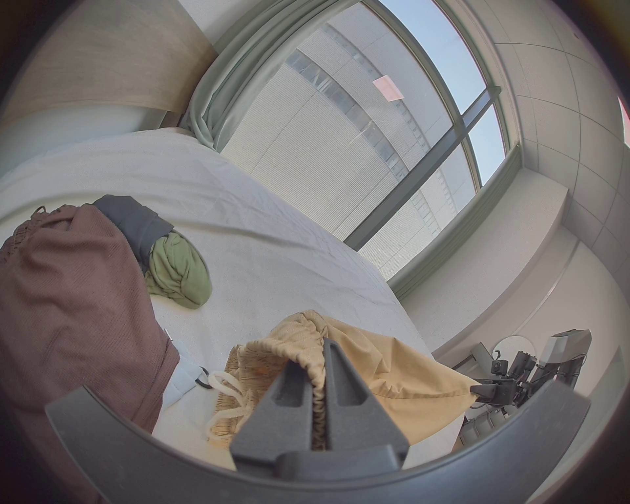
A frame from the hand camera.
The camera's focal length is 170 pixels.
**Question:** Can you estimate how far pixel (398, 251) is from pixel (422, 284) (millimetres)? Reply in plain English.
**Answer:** From pixel (422, 284) to pixel (398, 251) it is 626 mm.

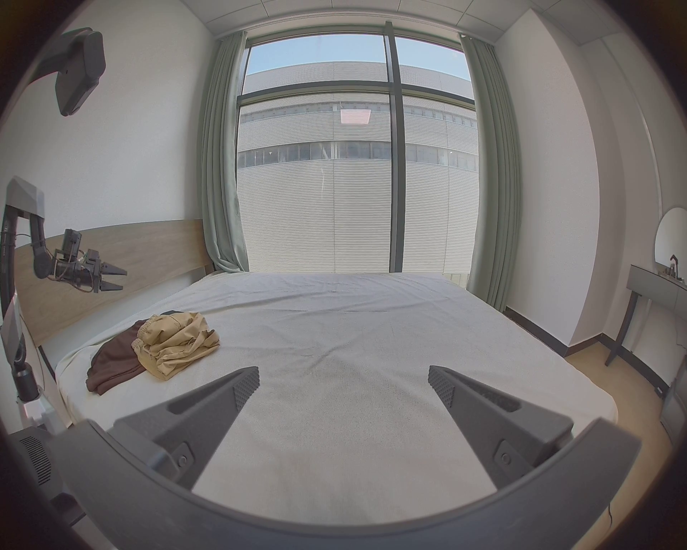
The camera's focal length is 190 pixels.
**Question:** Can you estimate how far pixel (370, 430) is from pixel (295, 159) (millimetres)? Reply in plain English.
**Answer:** From pixel (295, 159) to pixel (370, 430) it is 1750 mm.

